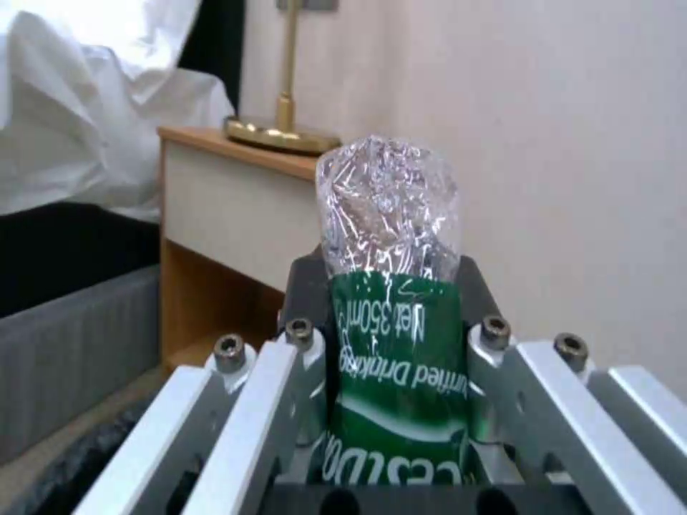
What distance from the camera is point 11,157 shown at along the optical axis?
1.472ft

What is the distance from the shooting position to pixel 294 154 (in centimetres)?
61.4

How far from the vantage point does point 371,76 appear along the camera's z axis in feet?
2.670

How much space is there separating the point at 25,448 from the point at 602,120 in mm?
1118

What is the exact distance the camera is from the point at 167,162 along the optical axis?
25.74 inches

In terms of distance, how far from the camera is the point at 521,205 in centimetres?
70.7

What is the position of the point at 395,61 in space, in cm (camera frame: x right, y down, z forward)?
(11.6, -33.3, 78.3)

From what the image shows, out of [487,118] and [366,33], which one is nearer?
[487,118]

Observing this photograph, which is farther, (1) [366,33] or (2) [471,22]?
(1) [366,33]

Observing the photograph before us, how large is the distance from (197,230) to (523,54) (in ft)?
2.203

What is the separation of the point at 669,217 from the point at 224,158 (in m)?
0.775

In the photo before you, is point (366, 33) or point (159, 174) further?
point (366, 33)

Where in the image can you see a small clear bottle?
(389, 287)

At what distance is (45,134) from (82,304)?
0.276m

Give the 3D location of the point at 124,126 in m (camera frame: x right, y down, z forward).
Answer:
(-0.432, -0.194, 0.681)

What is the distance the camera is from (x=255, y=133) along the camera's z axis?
0.602 meters

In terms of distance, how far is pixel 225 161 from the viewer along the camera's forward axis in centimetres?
59.1

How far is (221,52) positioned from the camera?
0.928 m
